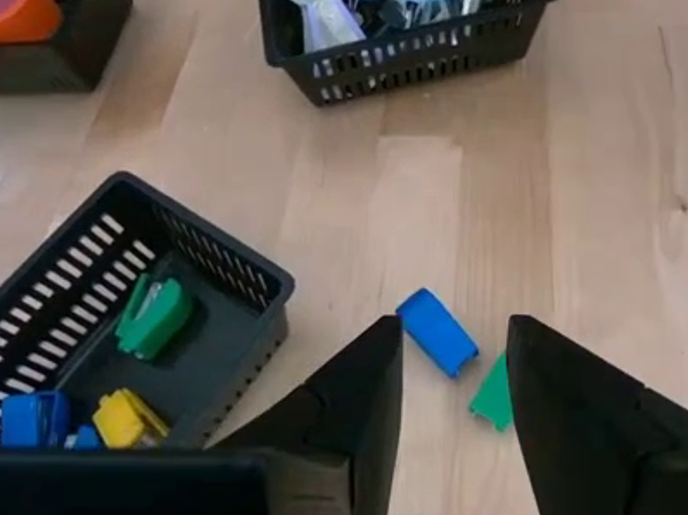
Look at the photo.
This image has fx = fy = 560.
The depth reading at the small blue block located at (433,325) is 24.6 cm.
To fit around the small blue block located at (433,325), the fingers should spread 1.8 cm.
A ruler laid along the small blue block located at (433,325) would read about 3.8 cm.
